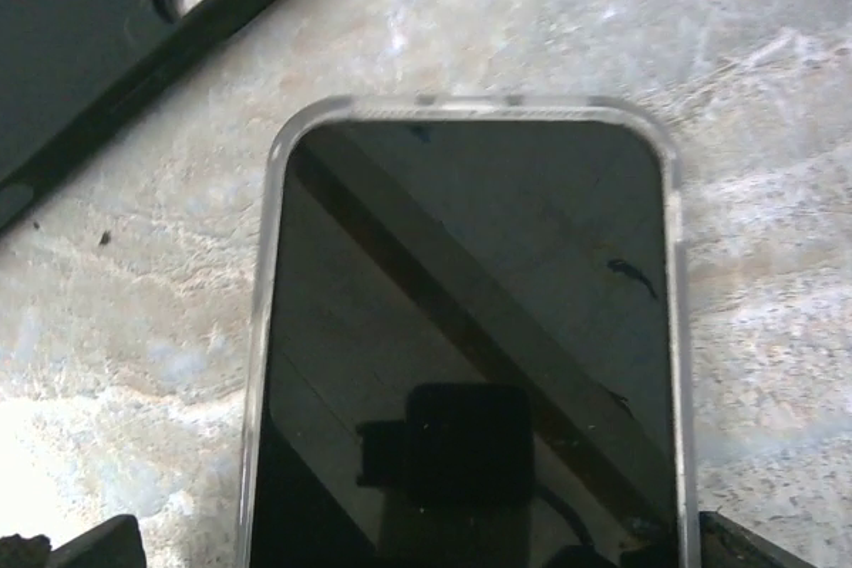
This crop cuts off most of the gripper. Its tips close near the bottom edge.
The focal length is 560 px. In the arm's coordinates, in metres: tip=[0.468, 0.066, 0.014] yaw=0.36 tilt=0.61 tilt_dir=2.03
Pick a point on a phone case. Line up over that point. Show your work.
Phone case: at (423, 108)
Going straight down, the gripper lands at: (414, 544)
Error right in the image ~ 0.001 m
Error up in the image ~ 0.083 m
Image right, in the arm's axes = (cos(yaw), sin(yaw)) = (cos(0.36), sin(0.36)) = (0.936, 0.352)
Image up, in the arm's axes = (-sin(yaw), cos(yaw)) = (-0.352, 0.936)
Move = error right * image right + error up * image up = 0.001 * (0.936, 0.352) + 0.083 * (-0.352, 0.936) = (-0.028, 0.078) m
New position = tip + move = (0.468, 0.066) + (-0.028, 0.078) = (0.440, 0.144) m
Distance to move = sqrt((-0.028)**2 + 0.078**2) = 0.083 m
Lined up already (within 0.02 m)? 0.083 >= 0.02, so no
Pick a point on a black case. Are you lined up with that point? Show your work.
Black case: at (44, 76)
Going straight down, the gripper lands at: (414, 544)
Error right in the image ~ -0.081 m
Error up in the image ~ 0.096 m
Image right, in the arm's axes = (cos(yaw), sin(yaw)) = (cos(0.36), sin(0.36)) = (0.936, 0.352)
Image up, in the arm's axes = (-sin(yaw), cos(yaw)) = (-0.352, 0.936)
Move = error right * image right + error up * image up = -0.081 * (0.936, 0.352) + 0.096 * (-0.352, 0.936) = (-0.110, 0.061) m
New position = tip + move = (0.468, 0.066) + (-0.110, 0.061) = (0.358, 0.127) m
Distance to move = sqrt((-0.110)**2 + 0.061**2) = 0.126 m
Lined up (within 0.02 m)? 0.126 >= 0.02, so no
